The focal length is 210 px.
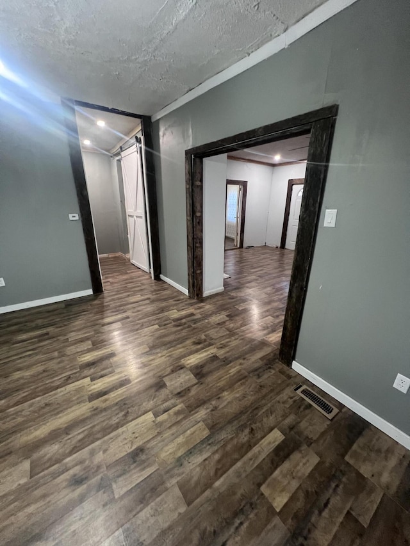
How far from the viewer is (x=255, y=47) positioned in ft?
5.61

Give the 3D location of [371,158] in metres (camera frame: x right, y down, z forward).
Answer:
(0.98, -0.68, 1.24)

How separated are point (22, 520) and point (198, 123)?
3361 millimetres

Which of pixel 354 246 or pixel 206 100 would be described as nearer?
pixel 354 246

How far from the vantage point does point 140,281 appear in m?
3.95

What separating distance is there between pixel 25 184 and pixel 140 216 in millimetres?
1832

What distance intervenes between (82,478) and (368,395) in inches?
73.1

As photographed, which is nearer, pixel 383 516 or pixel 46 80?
pixel 383 516

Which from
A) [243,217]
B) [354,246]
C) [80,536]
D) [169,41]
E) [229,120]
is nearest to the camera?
[80,536]

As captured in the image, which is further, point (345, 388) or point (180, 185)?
point (180, 185)

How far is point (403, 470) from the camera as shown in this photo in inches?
47.5

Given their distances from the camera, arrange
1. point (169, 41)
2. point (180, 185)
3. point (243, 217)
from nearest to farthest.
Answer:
1. point (169, 41)
2. point (180, 185)
3. point (243, 217)

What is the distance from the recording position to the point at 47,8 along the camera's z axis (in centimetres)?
137

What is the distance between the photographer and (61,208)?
2936mm

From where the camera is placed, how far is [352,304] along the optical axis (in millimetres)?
1452

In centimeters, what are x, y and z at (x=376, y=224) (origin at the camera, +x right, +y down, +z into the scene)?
(103, -29, 127)

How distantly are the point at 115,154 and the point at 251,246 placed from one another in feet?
15.5

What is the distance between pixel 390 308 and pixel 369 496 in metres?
1.01

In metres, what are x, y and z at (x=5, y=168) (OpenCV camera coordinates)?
(-2.41, -1.26, 2.53)

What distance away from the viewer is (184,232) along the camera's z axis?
10.2 ft

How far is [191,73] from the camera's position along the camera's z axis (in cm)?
210

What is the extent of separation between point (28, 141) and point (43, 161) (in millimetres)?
238

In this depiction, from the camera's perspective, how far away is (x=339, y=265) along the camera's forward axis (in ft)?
4.82
